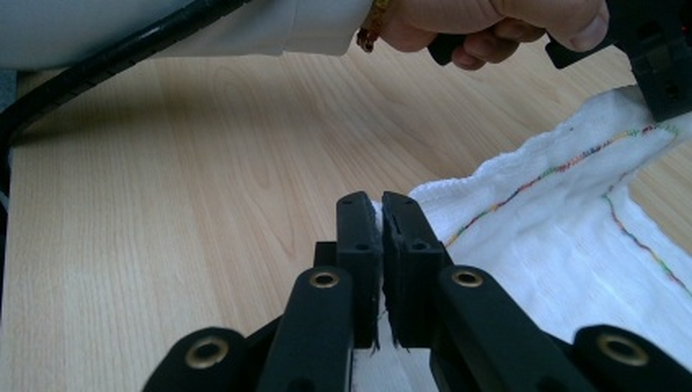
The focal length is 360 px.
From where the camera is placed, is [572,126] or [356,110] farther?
[356,110]

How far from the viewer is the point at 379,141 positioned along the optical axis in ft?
0.844

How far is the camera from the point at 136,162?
0.209 meters

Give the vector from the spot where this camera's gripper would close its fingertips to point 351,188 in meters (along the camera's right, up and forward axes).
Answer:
(-0.004, 0.014, 0.114)

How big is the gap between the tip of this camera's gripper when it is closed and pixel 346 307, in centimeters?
5.1

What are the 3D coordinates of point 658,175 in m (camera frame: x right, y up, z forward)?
(0.261, 0.018, 0.292)

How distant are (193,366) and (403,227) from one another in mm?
53

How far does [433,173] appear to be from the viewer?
24.8 cm

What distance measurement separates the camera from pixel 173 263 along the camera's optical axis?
6.98 inches

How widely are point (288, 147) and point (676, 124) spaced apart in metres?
0.225

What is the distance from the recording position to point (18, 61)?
0.194m

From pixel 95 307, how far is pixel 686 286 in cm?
32.9

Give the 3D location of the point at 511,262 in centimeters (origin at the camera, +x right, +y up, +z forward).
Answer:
(9.8, -3.8, 20.7)

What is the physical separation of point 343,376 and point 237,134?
0.696ft

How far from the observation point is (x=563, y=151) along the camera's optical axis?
19.8 centimetres

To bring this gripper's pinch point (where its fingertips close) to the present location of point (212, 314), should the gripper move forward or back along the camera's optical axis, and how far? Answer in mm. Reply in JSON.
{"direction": "forward", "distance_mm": 54}

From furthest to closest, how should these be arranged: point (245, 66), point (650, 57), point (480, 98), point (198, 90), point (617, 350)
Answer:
point (480, 98), point (245, 66), point (198, 90), point (650, 57), point (617, 350)

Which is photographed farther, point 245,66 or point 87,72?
point 245,66

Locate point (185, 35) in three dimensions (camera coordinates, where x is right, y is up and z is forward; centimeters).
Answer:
(-8.2, 8.3, 18.0)

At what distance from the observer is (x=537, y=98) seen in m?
0.332

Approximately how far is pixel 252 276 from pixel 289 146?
0.096 m

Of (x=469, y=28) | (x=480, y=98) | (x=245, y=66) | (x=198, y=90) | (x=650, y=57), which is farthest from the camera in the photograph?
(x=480, y=98)

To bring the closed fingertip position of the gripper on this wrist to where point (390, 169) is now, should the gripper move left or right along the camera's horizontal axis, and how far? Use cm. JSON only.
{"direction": "right", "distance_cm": 2.3}

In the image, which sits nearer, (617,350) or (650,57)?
(617,350)

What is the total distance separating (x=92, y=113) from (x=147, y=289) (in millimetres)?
133

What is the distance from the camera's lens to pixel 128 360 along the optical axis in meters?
0.149

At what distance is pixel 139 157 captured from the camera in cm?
21.2
